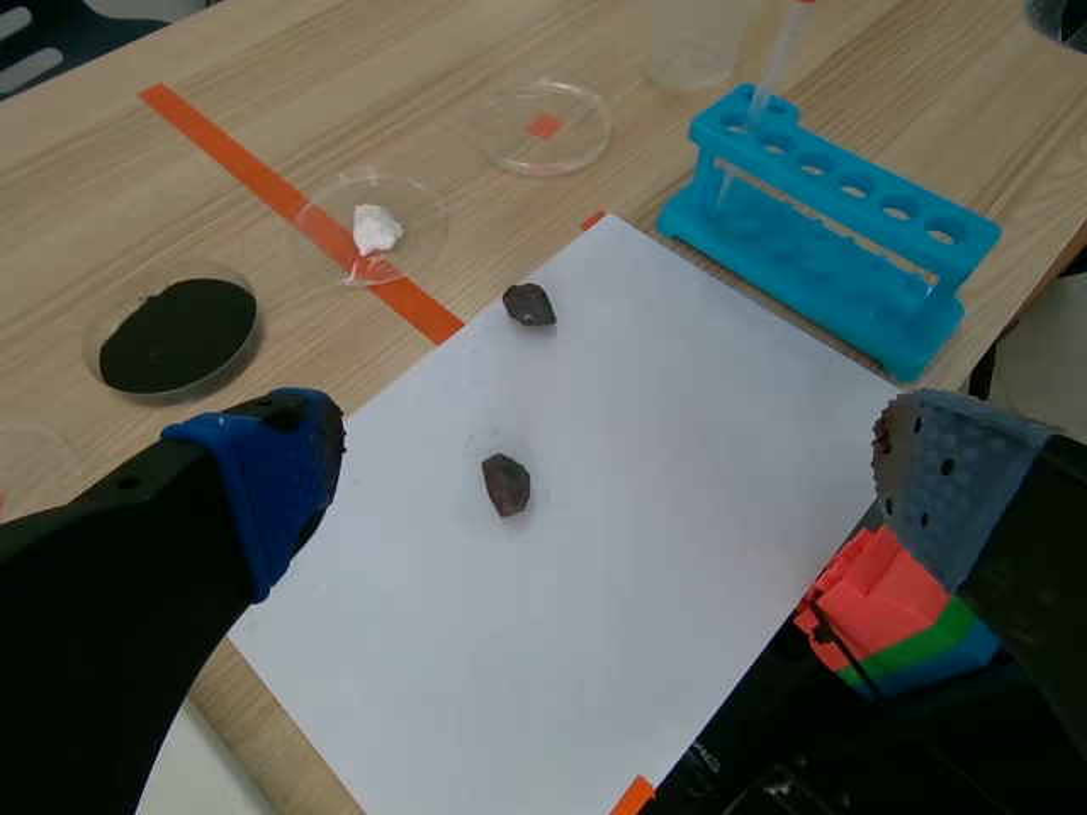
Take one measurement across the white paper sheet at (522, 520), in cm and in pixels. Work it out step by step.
Physical size ≈ 20.9 cm
Edges: (367, 405), (738, 680)
Size in pixels = √((738 - 367)² + (680 - 405)²) = 462 px
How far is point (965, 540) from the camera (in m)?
0.088
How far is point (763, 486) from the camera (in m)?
0.306
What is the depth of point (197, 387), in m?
0.334
